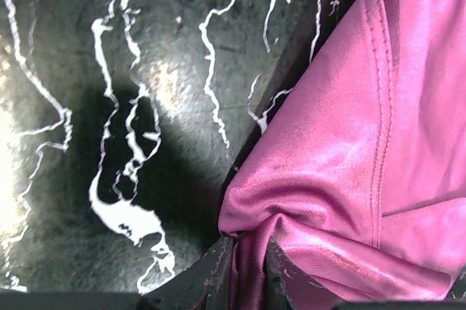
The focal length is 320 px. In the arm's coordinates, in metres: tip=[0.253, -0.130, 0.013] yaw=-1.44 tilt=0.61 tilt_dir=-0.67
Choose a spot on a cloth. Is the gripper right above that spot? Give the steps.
Cloth: at (378, 176)
Spot straight below the gripper: (247, 242)
Error right in the picture ≈ 0.083 m
Error up in the picture ≈ 0.016 m
Picture right, in the arm's axes = (cos(yaw), sin(yaw)) = (cos(-1.44), sin(-1.44)) = (0.130, -0.991)
Picture up, in the arm's axes = (-sin(yaw), cos(yaw)) = (0.991, 0.130)
Move = error right * picture right + error up * picture up = 0.083 * (0.130, -0.991) + 0.016 * (0.991, 0.130) = (0.027, -0.080) m
Goal = tip + move = (0.253, -0.130) + (0.027, -0.080) = (0.280, -0.210) m
Distance to move = sqrt(0.027^2 + (-0.080)^2) = 0.084 m
Lined up (within 0.02 m)? 0.084 >= 0.02, so no
